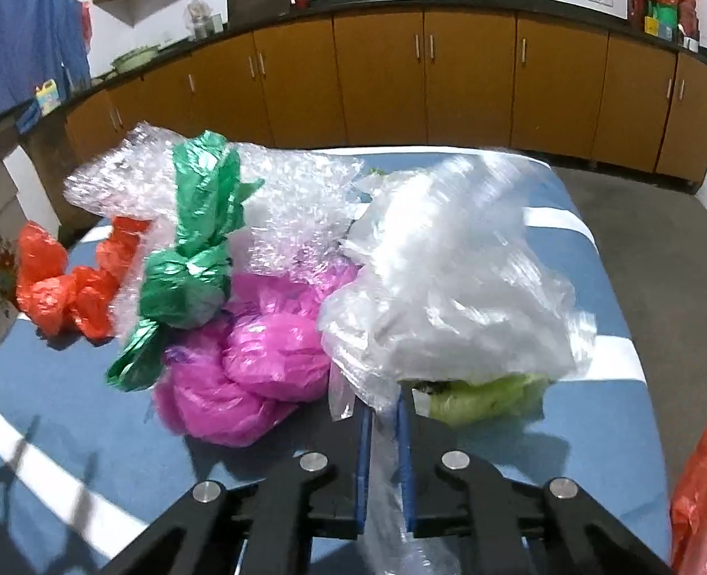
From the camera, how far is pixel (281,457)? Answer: Roughly 141 millimeters.
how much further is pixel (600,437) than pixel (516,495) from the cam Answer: Depth difference is 58 millimeters.
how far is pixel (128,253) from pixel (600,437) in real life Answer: Looks like 313 millimeters.
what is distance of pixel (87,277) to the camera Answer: 208 millimeters.
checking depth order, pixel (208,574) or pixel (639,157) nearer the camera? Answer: That's pixel (208,574).
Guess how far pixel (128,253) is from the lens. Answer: Pixel (128,253) sits about 218 millimeters away.
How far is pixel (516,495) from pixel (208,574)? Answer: Roughly 67 millimeters in a straight line.
